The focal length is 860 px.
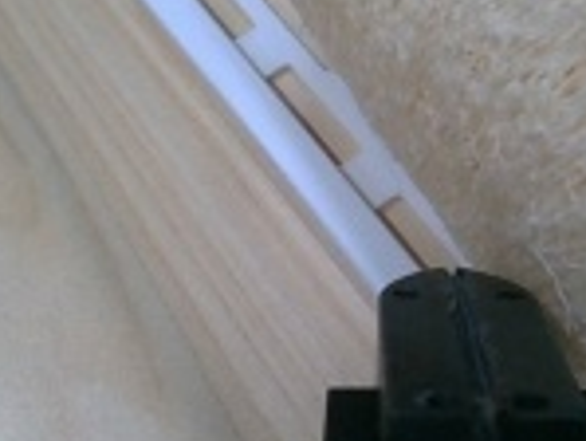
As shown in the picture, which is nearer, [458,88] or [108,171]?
[458,88]

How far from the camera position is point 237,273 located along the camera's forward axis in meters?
0.14

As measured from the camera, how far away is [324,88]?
5.87 inches

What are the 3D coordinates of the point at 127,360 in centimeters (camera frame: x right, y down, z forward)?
(-2.6, 2.2, 13.6)

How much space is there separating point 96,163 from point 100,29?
1.10 inches

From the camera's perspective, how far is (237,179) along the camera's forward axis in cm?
14.7

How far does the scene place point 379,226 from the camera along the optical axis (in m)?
0.14

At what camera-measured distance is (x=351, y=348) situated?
0.13 m

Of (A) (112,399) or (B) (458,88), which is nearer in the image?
(B) (458,88)

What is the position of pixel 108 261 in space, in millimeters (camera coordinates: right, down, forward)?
(-30, 7, 144)

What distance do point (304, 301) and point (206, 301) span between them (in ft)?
0.05

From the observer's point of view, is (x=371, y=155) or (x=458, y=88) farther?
(x=371, y=155)

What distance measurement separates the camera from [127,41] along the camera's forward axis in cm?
16.1

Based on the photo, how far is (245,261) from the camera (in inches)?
5.52

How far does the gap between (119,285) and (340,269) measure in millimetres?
36

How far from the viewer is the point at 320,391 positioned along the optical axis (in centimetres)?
13.0

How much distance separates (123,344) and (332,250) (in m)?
0.04

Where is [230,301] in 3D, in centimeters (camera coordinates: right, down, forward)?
(-1.0, 1.3, 13.8)

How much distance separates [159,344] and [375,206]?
1.61 inches

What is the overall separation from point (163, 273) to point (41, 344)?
22 millimetres

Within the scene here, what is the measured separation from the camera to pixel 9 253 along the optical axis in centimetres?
14.7
